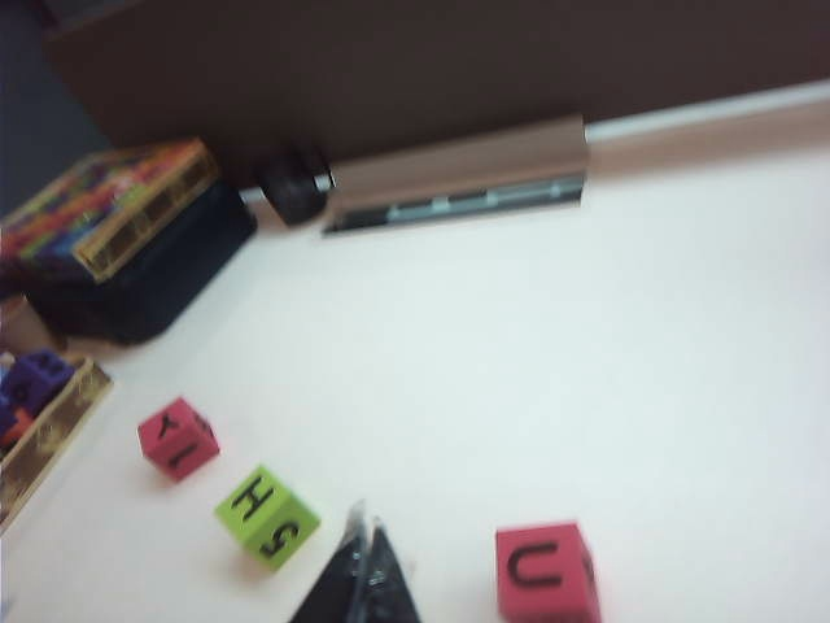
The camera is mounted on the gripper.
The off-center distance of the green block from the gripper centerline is 4 inches left.
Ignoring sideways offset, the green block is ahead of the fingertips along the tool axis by 9 inches.
